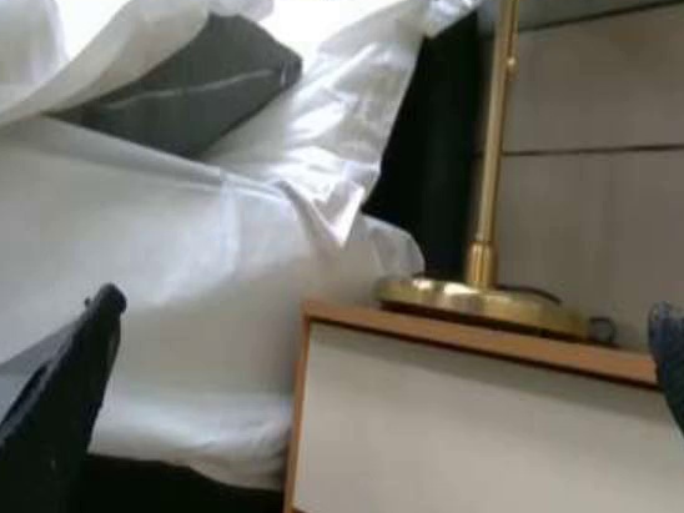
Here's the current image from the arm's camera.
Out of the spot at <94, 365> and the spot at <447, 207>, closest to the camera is the spot at <94, 365>.
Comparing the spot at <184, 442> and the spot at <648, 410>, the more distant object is the spot at <184, 442>.
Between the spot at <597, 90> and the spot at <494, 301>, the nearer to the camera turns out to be the spot at <494, 301>.
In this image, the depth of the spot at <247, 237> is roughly 59.6 centimeters.
